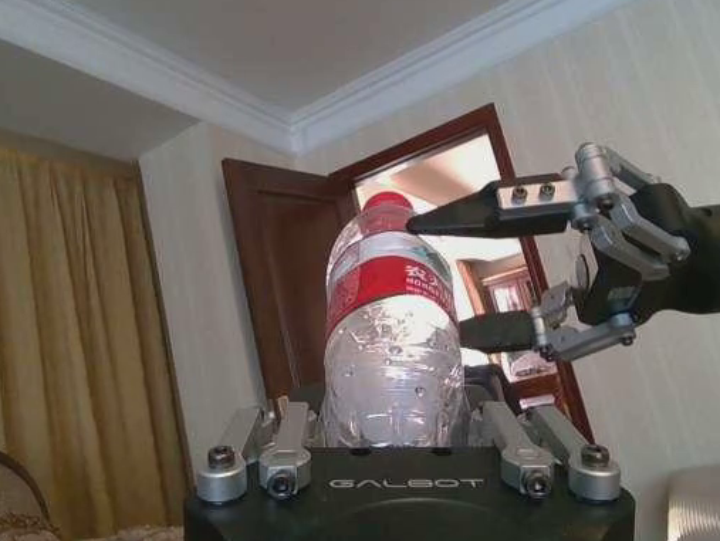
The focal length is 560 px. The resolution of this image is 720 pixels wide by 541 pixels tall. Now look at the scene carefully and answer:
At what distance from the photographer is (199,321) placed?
2.405 metres

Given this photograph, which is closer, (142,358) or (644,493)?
(644,493)

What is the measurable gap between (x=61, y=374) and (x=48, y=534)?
1147 mm

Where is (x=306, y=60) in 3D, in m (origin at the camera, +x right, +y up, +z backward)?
(-0.255, 0.992, -2.630)

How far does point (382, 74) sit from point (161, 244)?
1.376m

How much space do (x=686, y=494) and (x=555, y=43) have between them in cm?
187.5

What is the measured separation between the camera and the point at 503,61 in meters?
2.584

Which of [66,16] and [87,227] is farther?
[87,227]

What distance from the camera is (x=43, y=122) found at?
2.234m

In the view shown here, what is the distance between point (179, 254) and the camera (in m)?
2.487

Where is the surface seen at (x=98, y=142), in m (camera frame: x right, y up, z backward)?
(-1.168, 0.572, -2.486)

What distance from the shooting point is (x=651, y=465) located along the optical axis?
220.7 centimetres

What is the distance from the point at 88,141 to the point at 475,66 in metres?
1.798

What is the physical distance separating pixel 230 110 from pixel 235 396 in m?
1.353

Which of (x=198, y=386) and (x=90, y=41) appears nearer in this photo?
(x=90, y=41)

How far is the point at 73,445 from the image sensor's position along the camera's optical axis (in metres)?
2.373

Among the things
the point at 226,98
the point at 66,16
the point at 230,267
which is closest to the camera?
the point at 66,16

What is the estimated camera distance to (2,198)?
2.451 m

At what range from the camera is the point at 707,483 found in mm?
1864

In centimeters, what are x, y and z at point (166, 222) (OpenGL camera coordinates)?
(-87.9, 22.0, -254.2)

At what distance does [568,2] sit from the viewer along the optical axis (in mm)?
2452

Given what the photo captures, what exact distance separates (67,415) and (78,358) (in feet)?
0.812

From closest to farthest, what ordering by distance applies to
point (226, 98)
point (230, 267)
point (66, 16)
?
1. point (66, 16)
2. point (230, 267)
3. point (226, 98)
